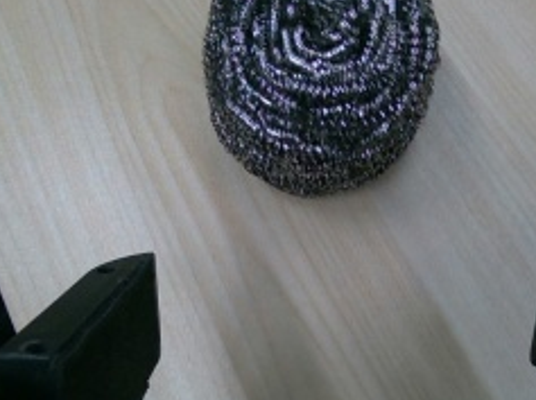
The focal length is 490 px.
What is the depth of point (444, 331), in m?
0.132
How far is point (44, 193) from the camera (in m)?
0.147
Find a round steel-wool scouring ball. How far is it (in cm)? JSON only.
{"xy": [324, 37], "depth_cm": 10.8}
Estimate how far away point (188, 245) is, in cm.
14.1
